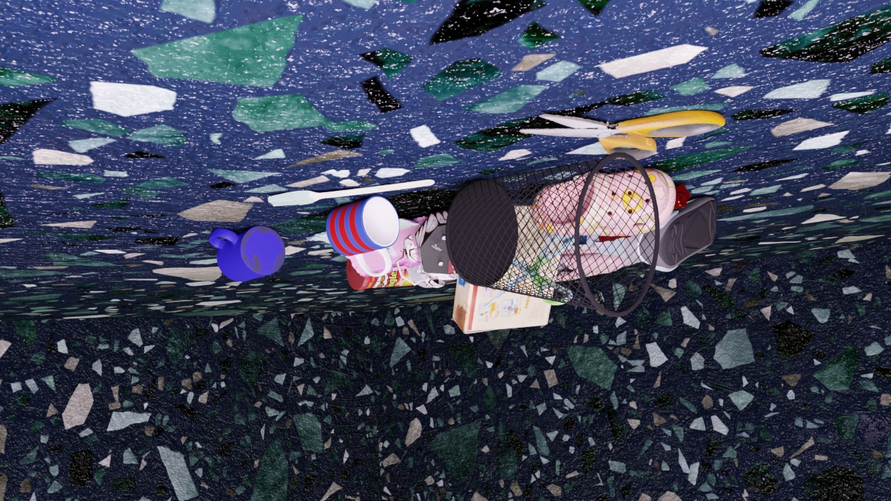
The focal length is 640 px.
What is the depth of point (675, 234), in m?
1.069
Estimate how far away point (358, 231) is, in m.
0.878
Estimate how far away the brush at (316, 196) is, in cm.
84.0
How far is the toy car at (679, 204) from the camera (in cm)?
96.2
